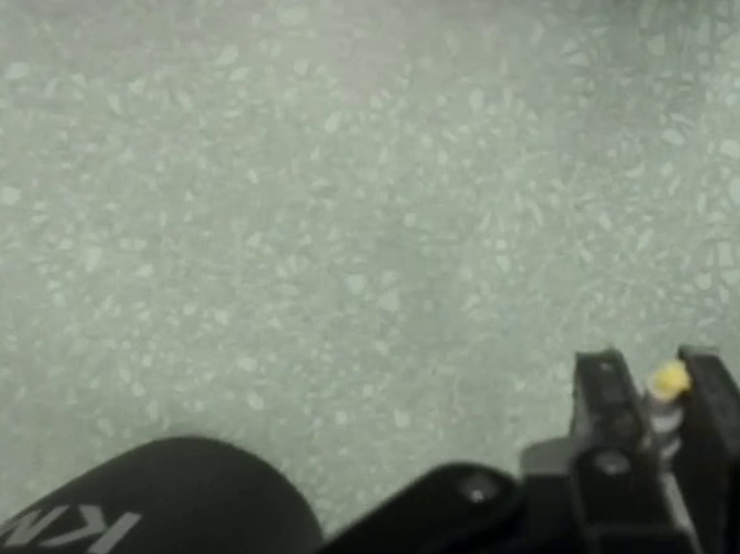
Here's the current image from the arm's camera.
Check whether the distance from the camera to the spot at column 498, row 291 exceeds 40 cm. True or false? false
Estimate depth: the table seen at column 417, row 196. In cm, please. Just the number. 22.5
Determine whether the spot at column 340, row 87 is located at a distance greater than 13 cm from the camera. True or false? true
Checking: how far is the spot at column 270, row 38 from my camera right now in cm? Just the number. 22.4
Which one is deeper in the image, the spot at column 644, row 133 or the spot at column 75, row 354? spot at column 75, row 354
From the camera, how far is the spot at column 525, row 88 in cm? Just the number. 21.1
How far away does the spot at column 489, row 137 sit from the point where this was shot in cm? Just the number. 21.7
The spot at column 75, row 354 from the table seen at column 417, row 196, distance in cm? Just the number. 10.5
